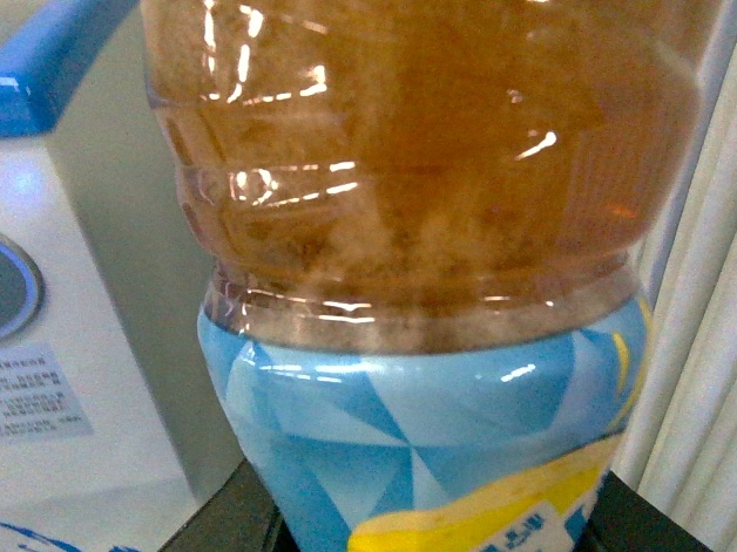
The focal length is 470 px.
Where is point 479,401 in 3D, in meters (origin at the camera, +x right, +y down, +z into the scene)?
(0.015, 0.017, 0.064)

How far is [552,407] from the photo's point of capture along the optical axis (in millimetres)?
67

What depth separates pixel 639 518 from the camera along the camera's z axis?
0.06 meters

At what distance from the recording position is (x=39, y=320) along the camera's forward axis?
215 mm

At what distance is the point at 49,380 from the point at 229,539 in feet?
0.72

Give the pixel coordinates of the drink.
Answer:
[425,231]

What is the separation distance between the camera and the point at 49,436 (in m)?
0.24

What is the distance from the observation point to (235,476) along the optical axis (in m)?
0.07

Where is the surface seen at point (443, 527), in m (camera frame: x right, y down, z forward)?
(0.009, 0.031, 0.056)

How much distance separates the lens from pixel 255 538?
0.197ft

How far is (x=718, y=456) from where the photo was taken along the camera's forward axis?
373 millimetres

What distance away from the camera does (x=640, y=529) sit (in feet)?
0.20
